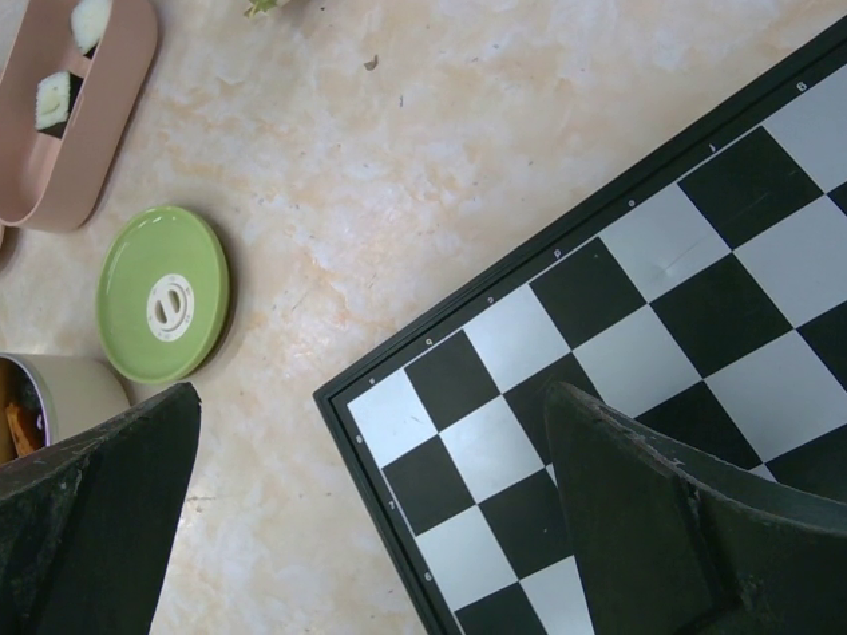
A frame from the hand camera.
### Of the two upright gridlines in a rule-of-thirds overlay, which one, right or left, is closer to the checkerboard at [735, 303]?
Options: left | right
right

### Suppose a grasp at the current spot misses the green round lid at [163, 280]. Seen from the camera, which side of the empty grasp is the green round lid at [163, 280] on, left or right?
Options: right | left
left

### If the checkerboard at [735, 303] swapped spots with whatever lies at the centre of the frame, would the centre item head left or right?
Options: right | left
right

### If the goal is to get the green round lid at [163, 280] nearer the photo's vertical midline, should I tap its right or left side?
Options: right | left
left

